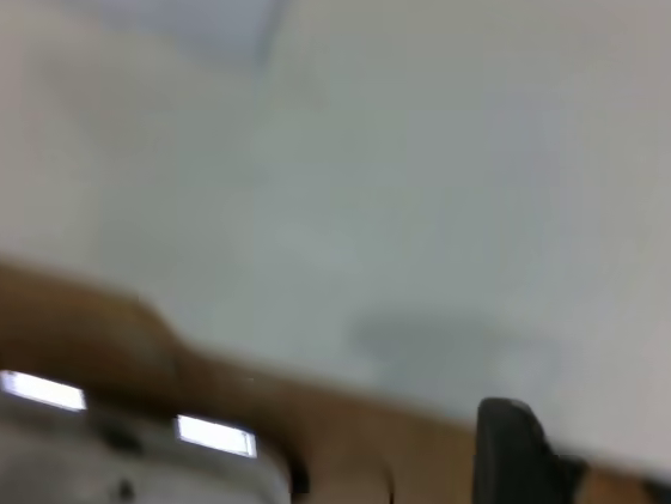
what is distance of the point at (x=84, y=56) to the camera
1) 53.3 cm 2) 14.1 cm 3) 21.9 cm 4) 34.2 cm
1) 53.3 cm
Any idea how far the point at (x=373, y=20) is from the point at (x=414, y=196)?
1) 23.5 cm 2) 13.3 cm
2) 13.3 cm
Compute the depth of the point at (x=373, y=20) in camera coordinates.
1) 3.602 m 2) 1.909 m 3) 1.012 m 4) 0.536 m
4) 0.536 m
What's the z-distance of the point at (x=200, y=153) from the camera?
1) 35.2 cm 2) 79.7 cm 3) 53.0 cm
3) 53.0 cm
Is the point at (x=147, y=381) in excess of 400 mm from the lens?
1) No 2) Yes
2) Yes
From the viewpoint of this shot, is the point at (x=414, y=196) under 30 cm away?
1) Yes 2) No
2) No
